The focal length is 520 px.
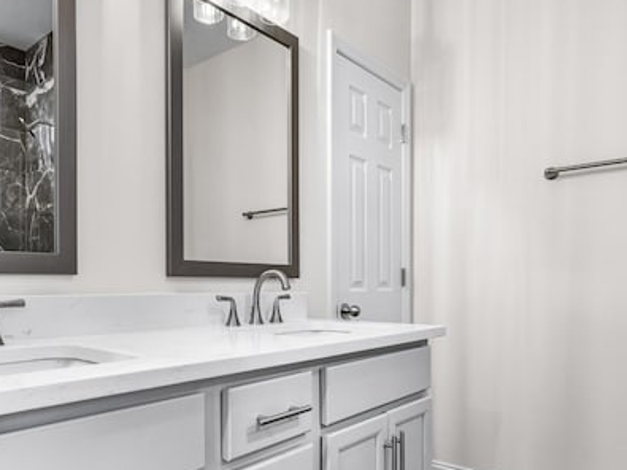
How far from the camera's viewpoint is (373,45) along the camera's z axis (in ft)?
8.33

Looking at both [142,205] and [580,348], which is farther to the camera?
[580,348]

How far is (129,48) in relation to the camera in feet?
4.65

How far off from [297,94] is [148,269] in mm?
994

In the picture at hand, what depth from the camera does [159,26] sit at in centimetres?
151

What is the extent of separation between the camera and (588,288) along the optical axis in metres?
2.31

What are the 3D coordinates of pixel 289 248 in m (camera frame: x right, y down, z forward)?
(-0.10, 0.05, 1.97)

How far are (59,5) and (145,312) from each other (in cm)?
80

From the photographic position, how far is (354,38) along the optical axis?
94.8 inches

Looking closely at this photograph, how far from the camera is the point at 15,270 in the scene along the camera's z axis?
1105 mm

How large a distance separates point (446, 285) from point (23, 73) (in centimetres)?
211

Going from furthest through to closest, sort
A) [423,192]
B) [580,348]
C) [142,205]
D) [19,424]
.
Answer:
[423,192] → [580,348] → [142,205] → [19,424]

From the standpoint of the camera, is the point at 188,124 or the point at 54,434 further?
the point at 188,124

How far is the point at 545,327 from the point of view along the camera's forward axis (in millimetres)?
2391

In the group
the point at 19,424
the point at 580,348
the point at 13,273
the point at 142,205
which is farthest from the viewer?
the point at 580,348

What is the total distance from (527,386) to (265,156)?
157cm

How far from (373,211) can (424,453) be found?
1178mm

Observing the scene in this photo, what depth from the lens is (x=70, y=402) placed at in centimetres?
64

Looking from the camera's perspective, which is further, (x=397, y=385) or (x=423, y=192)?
(x=423, y=192)

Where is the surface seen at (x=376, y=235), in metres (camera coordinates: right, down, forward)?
(0.29, 0.01, 2.49)

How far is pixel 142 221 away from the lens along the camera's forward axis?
1.42 meters

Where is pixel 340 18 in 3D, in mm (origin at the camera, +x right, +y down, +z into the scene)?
(103, -934, 2332)

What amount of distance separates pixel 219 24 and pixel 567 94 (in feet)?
5.07
